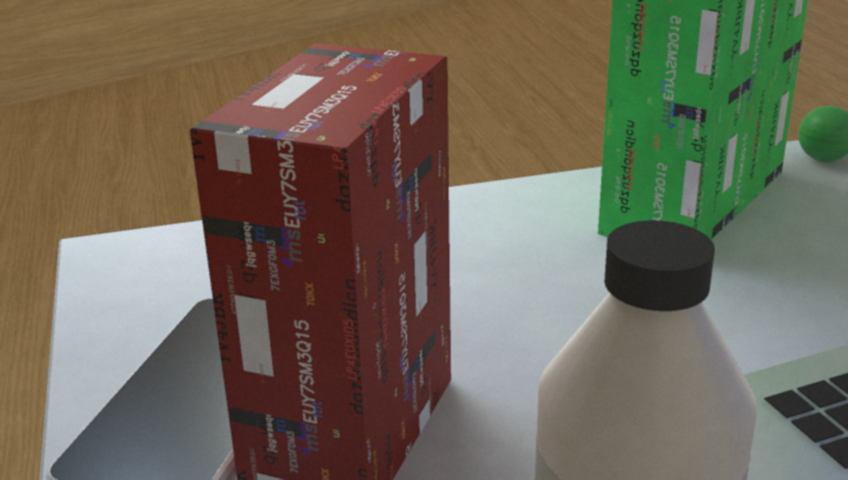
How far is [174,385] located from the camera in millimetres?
522

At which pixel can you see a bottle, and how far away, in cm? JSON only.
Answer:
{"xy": [647, 373], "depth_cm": 29.6}

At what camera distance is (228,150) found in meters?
0.384

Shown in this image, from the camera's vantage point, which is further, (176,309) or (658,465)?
(176,309)

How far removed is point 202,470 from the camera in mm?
465

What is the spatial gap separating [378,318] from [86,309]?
0.253 meters

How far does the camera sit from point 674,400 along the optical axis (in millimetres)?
295

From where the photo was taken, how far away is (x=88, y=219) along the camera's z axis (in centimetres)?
227.8

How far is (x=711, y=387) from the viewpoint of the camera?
299 millimetres

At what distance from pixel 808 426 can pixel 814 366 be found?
5.1cm

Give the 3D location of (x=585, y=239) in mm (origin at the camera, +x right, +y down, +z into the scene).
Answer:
(102, 0, 664)

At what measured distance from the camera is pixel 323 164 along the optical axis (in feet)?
1.222

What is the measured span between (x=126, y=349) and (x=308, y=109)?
22.9 centimetres

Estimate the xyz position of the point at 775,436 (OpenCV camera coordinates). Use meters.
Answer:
(0.157, 0.088, 0.472)

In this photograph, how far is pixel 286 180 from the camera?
38.1 cm

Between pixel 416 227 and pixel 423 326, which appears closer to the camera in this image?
pixel 416 227

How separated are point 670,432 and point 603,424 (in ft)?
0.061

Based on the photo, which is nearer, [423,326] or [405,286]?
[405,286]
